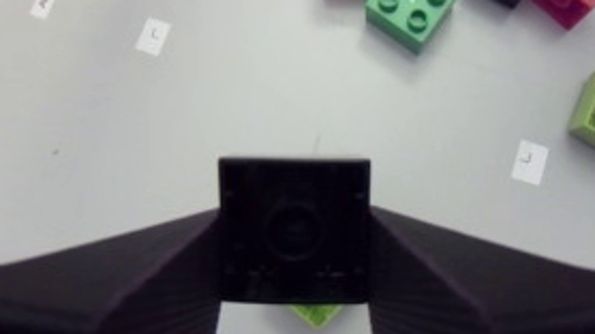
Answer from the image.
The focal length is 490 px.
Q: does the surface at column 189, row 110 sit further than 500 mm away from the lens
A: No.
Q: Estimate the distance from the camera to the surface at column 125, row 67. In mm, please. Digits only.
A: 241
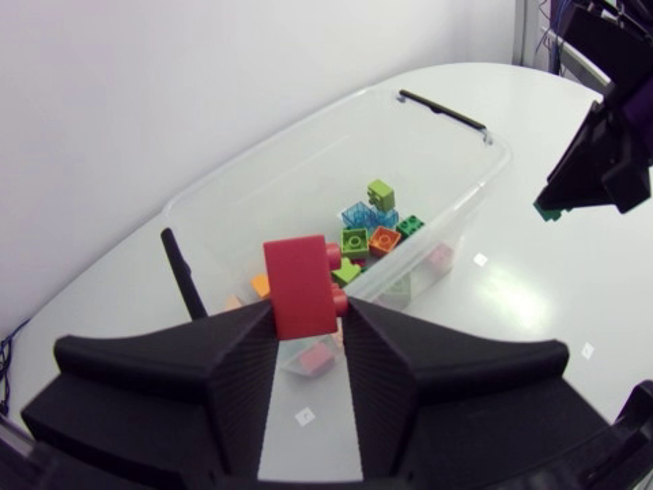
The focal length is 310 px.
Q: does the surface at column 495, row 240 sit further than 800 mm away from the lens
A: No.
Q: Estimate the distance from the camera to the surface at column 374, row 117. In mm, please. Digits only.
A: 336
